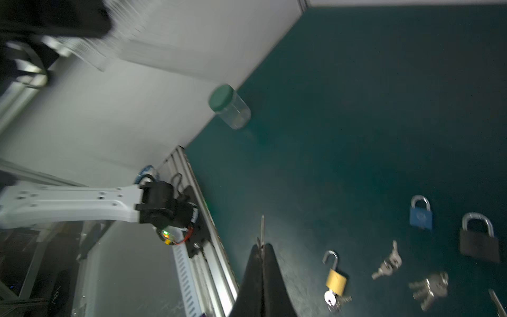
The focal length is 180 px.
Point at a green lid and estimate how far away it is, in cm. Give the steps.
Position in the image: (221, 97)
Edges: (210, 107), (231, 87)
Span in pixels = sqrt((231 - 210)^2 + (107 - 87)^2) = 29 px
Physical span: about 8.0 cm
Depth = focal length * physical span / span in pixels = 180 * 8.0 / 29 = 49.7 cm
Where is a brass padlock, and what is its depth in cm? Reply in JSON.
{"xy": [335, 281], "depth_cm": 27.1}
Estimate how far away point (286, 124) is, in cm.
47.8
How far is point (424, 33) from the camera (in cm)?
39.4
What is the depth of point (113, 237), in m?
0.662
